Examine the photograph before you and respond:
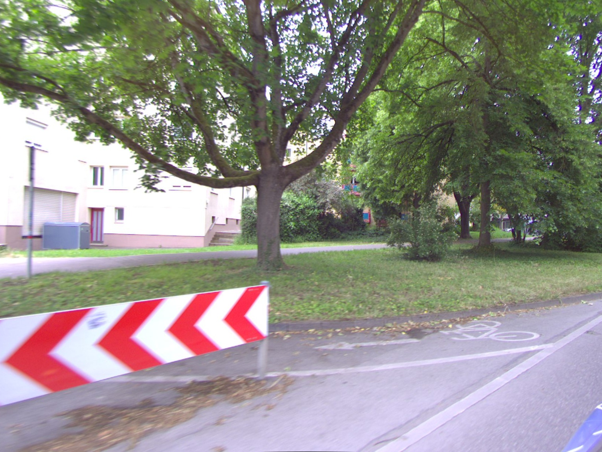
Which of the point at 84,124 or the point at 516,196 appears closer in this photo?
the point at 516,196

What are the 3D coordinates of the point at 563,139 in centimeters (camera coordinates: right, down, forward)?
(838, -266, 1170)

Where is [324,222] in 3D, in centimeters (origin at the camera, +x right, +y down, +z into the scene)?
(166, -25, 2656)

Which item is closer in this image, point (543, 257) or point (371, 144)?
point (543, 257)

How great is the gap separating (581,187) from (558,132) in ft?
6.55

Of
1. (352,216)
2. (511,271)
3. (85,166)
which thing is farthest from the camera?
(352,216)

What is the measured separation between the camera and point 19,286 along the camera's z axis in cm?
725

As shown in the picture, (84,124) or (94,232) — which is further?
(94,232)

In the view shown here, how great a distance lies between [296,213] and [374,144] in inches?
399

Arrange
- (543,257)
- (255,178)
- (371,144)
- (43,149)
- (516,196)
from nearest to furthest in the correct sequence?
(255,178)
(516,196)
(543,257)
(371,144)
(43,149)

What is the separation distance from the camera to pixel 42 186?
19.6m

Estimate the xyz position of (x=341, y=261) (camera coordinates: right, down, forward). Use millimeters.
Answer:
(1190, 1009, 10931)

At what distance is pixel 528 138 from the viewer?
47.3 ft

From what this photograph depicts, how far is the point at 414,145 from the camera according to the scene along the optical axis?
16.0m

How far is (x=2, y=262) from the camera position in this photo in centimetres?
1144

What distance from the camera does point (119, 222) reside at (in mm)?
22857

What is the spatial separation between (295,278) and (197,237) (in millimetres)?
15618

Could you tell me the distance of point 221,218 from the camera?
25573 millimetres

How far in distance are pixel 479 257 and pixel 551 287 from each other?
5.12 m

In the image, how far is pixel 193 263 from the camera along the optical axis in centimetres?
1057

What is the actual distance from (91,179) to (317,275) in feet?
67.2

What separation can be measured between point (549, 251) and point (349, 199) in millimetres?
17554

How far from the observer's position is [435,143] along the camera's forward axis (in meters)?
15.6
